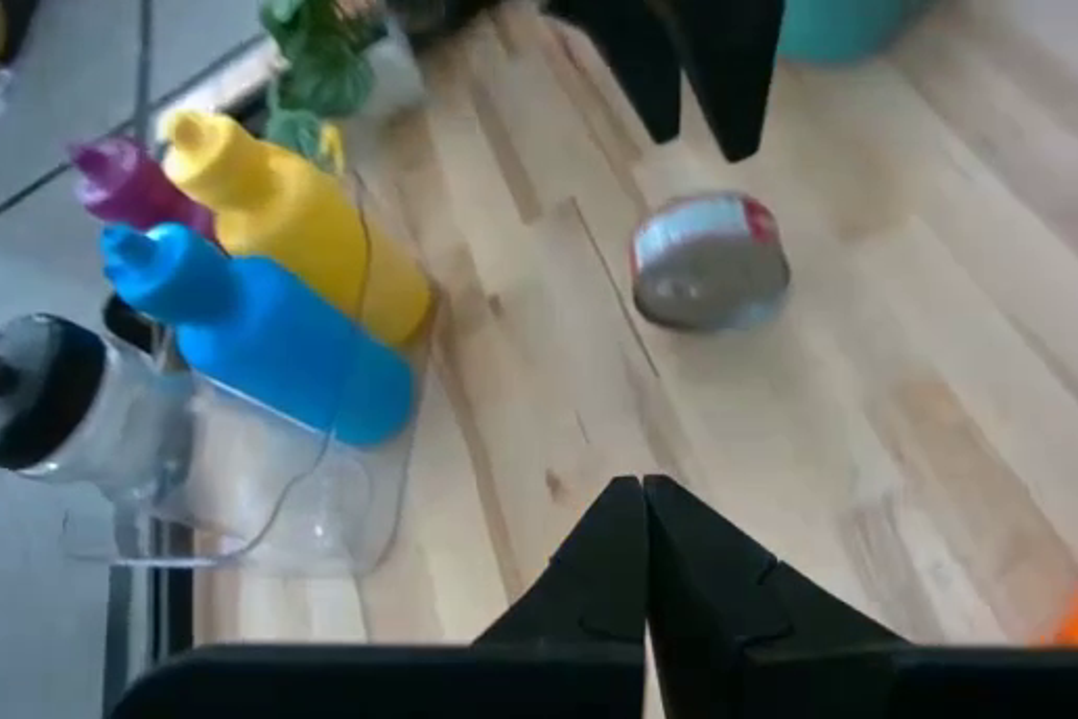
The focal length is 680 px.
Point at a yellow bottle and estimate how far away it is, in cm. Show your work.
Pixel: (287, 216)
Edge pixels: (169, 149), (430, 299)
Size in pixels = √((430 - 169)² + (299 - 149)²) = 301 px
Physical size ≈ 18.2 cm
Distance from the camera = focal length × physical size / size in pixels = 680 × 18.2 / 301 = 41.1 cm
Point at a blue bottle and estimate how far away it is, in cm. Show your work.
Pixel: (268, 341)
Edge pixels: (103, 250), (413, 405)
Size in pixels = √((413 - 103)² + (405 - 250)²) = 347 px
Physical size ≈ 19.7 cm
Distance from the camera = focal length × physical size / size in pixels = 680 × 19.7 / 347 = 38.6 cm
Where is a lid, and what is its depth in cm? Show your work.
Pixel: (26, 379)
Edge pixels: (4, 330), (34, 462)
Size in pixels = √((34 - 4)² + (462 - 330)²) = 135 px
Physical size ≈ 5.8 cm
Distance from the camera = focal length × physical size / size in pixels = 680 × 5.8 / 135 = 29.2 cm
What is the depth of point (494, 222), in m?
0.512
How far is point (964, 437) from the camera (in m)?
0.330
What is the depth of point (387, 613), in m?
0.405
